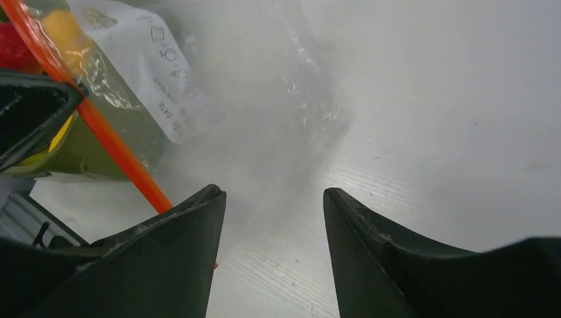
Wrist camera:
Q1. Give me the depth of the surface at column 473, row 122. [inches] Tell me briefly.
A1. Approximately 13.2 inches.

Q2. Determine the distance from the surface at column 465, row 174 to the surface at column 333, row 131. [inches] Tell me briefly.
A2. It's about 6.4 inches.

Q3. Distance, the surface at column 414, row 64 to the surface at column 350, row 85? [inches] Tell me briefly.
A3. About 3.3 inches, straight-line.

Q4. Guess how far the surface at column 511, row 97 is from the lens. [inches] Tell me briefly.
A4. Estimated at 12.9 inches.

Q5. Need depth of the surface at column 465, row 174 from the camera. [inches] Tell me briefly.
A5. 12.8 inches.

